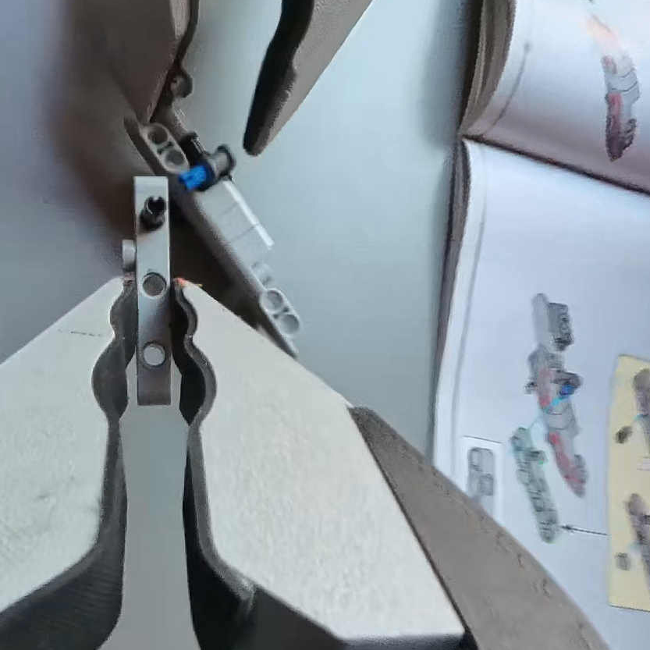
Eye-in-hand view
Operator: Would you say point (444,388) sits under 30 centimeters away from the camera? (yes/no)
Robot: yes
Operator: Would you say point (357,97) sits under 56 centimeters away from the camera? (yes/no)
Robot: yes
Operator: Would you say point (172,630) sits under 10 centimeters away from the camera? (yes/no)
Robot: no
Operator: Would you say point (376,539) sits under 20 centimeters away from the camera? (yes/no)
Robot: yes
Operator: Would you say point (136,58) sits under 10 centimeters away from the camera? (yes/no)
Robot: no
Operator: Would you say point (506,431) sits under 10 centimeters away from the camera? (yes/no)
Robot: no
